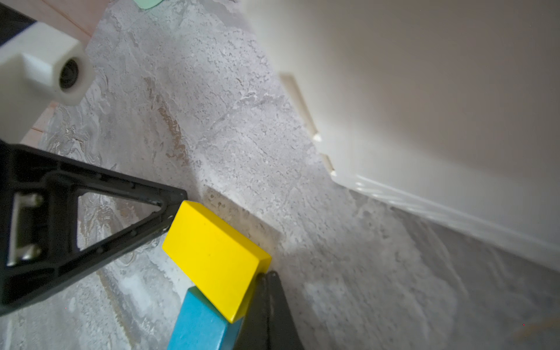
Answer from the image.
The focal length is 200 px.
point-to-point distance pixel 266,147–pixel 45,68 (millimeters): 109
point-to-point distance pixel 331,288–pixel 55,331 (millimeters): 241
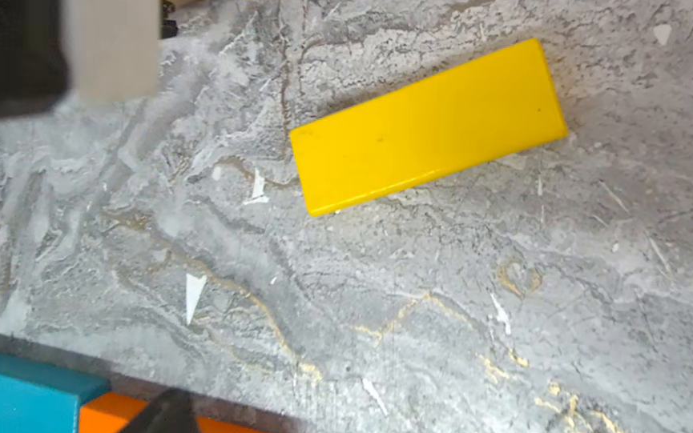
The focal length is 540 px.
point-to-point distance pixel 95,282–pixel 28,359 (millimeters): 49
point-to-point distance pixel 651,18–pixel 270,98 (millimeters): 142
